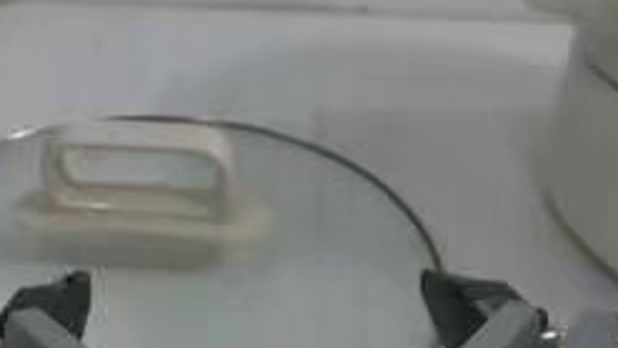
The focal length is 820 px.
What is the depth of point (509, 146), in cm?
50.2
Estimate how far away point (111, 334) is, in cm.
35.0
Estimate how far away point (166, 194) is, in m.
0.376
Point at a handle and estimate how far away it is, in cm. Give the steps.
Position in the image: (93, 181)
Edges: (135, 210), (141, 120)
Apparent size = √((141 - 135)² + (210 - 120)²) = 90 px
True size ≈ 4.2 cm
Depth = focal length · true size / apparent size = 820 · 4.2 / 90 = 38.3 cm
